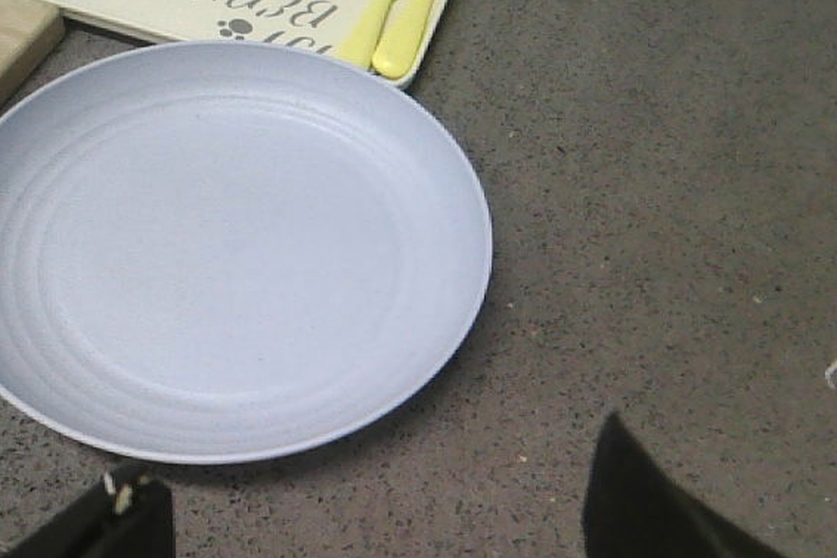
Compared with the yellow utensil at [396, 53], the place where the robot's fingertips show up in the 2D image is lower.
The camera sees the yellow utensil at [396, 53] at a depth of 16.1 inches.
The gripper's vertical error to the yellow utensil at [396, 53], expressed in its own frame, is 2.4 inches up.
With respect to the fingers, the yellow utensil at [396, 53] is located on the right.
